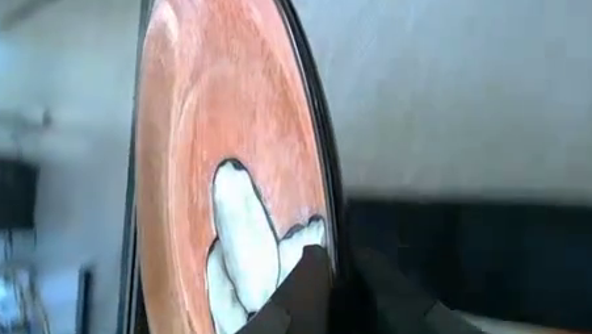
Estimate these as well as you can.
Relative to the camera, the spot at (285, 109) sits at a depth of 0.12 m.
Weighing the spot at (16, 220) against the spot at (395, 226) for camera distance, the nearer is the spot at (395, 226).
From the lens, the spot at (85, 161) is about 2.37 m away.
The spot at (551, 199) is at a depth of 0.21 m.
